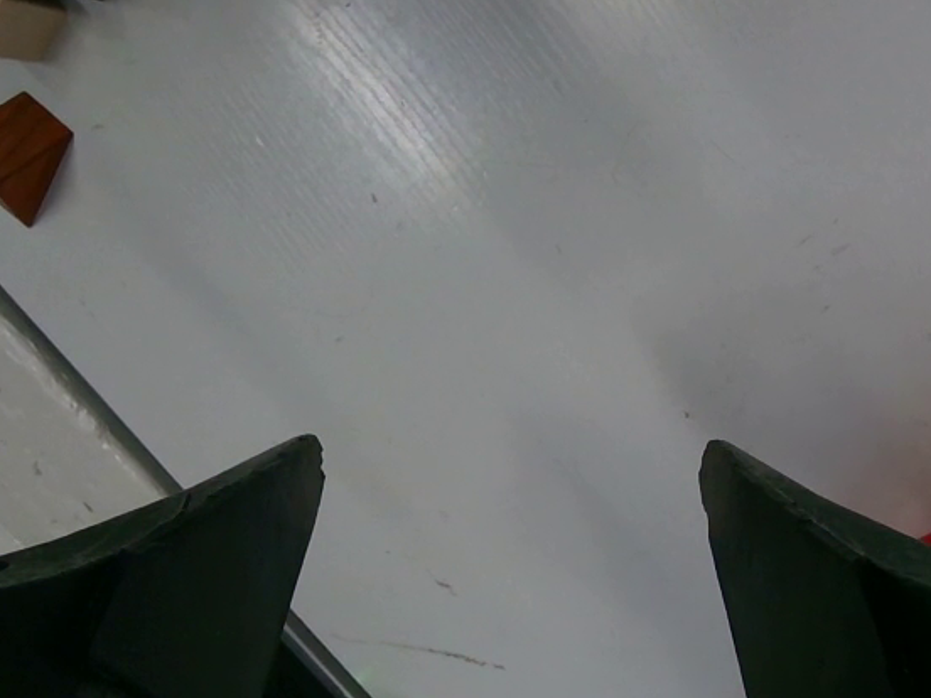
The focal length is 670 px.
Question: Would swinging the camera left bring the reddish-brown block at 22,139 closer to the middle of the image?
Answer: Yes

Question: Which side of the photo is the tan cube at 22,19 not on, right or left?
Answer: Right

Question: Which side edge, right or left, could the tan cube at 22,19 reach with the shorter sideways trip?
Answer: Left

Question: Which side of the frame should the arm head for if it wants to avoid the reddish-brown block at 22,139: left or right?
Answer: Right

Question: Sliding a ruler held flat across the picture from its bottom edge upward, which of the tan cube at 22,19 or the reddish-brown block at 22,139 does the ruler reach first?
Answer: The reddish-brown block

